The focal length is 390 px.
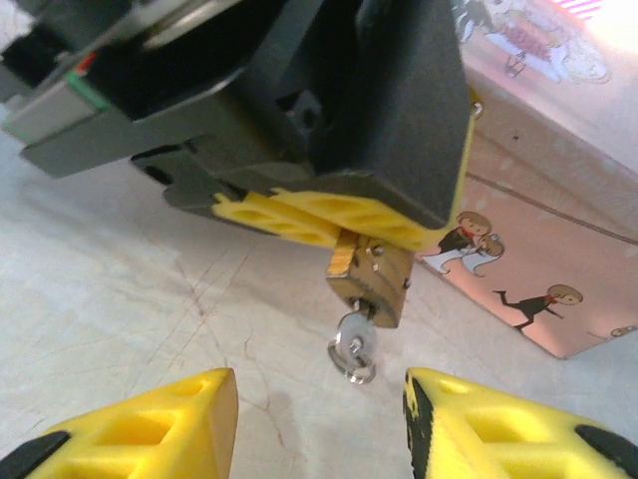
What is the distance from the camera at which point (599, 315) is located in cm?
15.9

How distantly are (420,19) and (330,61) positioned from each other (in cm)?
2.1

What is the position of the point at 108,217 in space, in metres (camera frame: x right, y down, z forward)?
(-0.079, -0.009, 0.149)

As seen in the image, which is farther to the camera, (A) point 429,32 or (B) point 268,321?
(B) point 268,321

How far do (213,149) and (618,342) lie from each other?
0.241 m

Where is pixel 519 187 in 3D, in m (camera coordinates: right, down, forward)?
(0.077, -0.020, 0.147)

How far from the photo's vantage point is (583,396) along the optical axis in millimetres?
178

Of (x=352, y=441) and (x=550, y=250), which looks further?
(x=550, y=250)

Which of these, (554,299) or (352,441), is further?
(554,299)

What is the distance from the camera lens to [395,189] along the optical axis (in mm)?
64

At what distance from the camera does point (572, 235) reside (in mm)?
146

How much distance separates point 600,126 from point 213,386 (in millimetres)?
157

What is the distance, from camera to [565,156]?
0.133 metres

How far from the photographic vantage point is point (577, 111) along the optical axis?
0.143 m

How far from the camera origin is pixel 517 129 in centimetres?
13.5

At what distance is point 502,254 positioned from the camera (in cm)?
16.7

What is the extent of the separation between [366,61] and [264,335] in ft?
0.336
